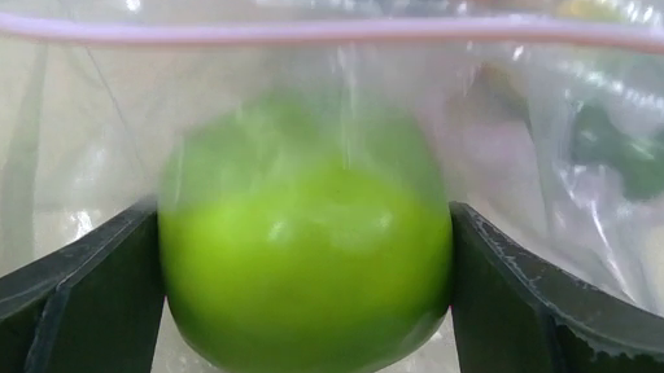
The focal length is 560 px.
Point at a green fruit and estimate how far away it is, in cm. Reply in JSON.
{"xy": [306, 241], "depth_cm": 10.8}
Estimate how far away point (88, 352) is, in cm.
9.4
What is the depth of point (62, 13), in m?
0.24
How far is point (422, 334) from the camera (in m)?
0.12
